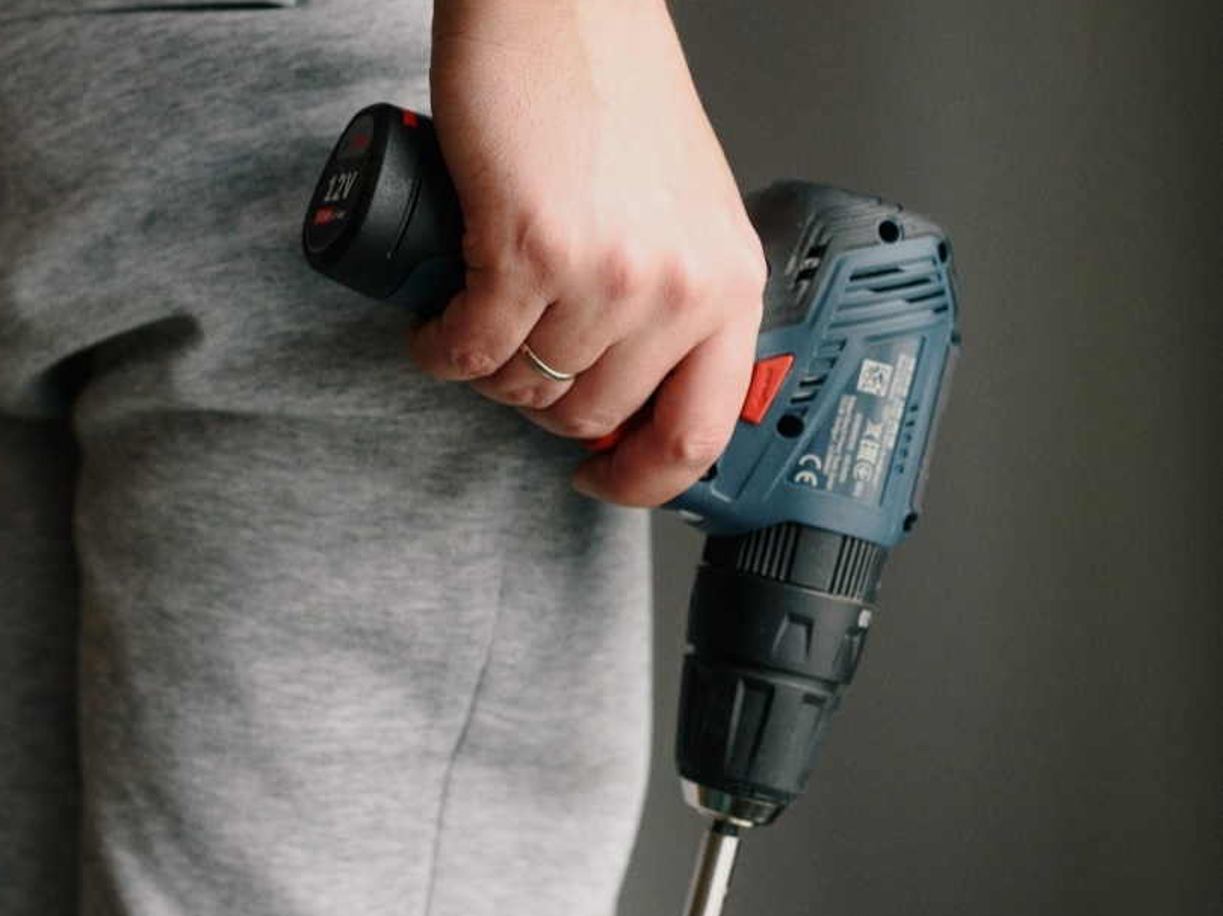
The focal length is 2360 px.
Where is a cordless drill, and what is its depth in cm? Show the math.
Location: (768, 476)
Opposite edges: (383, 103), (851, 676)
Size in the image = √((851 - 383)² + (676 - 103)²) = 740 px
Actual size ≈ 21.6 cm
Depth = focal length × actual size / size in the image = 2360 × 21.6 / 740 = 68.9 cm
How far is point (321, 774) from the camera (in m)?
0.67
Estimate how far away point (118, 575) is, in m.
0.69
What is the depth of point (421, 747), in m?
0.68
